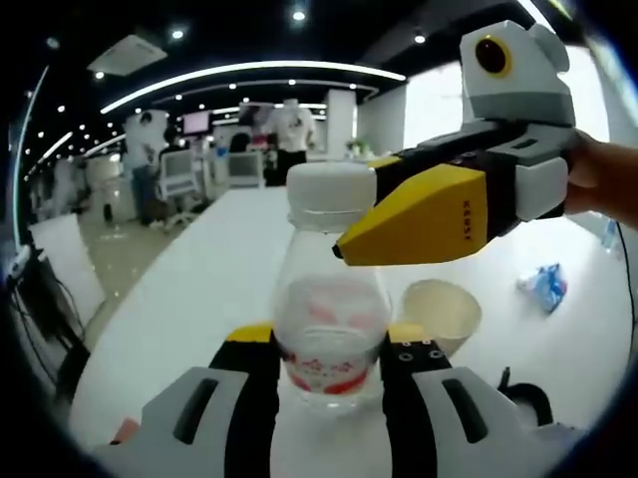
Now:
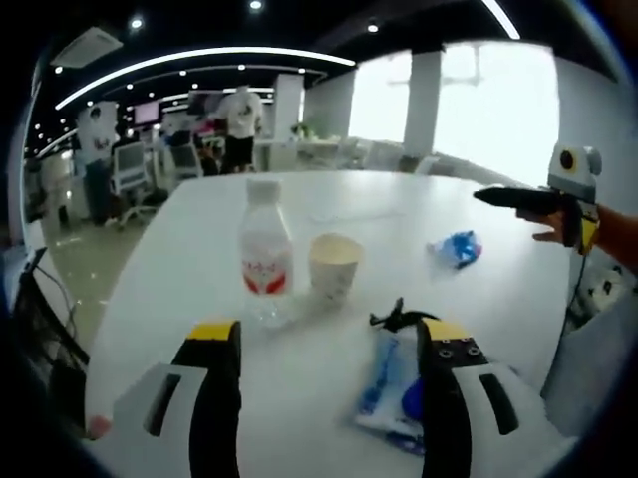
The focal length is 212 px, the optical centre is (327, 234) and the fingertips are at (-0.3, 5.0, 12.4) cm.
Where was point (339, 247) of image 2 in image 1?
[445, 306]
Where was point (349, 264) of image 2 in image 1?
[458, 339]
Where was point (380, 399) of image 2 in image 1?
out of view
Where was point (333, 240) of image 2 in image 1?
[436, 293]
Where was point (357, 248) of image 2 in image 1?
[473, 310]
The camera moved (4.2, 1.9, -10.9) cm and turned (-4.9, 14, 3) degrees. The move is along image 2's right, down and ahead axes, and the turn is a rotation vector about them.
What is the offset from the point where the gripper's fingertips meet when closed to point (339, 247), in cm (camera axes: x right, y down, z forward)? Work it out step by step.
In image 1: (445, 306)
Lens distortion: too large to triangulate
Estimated depth ≈ 28.1 cm
Right of the camera = (x - centre x) × depth / focal length = (339 - 327) × 28.1 / 212 = 1.6 cm
Down from the camera = (y - centre y) × depth / focal length = (247 - 234) × 28.1 / 212 = 1.7 cm
Offset = (right, down, depth) - fingertips = (1.6, 1.7, 28.1) - (-0.3, 5.0, 12.4) = (1.9, -3.3, 15.7) cm
If I closed now, would that point be between the fingertips? no
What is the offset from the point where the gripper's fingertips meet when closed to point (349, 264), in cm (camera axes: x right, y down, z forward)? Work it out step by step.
In image 1: (458, 339)
Lens distortion: too large to triangulate
Estimated depth ≈ 24.2 cm
Right of the camera = (x - centre x) × depth / focal length = (349 - 327) × 24.2 / 212 = 2.5 cm
Down from the camera = (y - centre y) × depth / focal length = (264 - 234) × 24.2 / 212 = 3.4 cm
Offset = (right, down, depth) - fingertips = (2.5, 3.4, 24.2) - (-0.3, 5.0, 12.4) = (2.8, -1.6, 11.8) cm
If I closed now, would that point be between the fingertips? no
